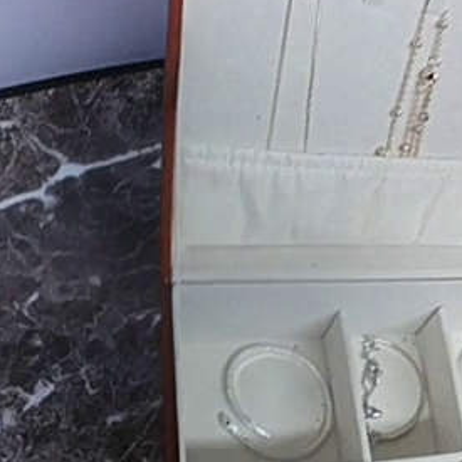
- Which of the lid or the mixed jewelry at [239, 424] survives longer if the picture is cropped upward from its bottom?
= the lid
- In Hebrew reading order, which of the lid or the mixed jewelry would be read last?
= the mixed jewelry
- To widen the gap between the lid and the mixed jewelry, which way in the picture should the lid be slid, left or right?
= right
- If the image is covered over from the top downward, is the lid hidden before the mixed jewelry?
= yes
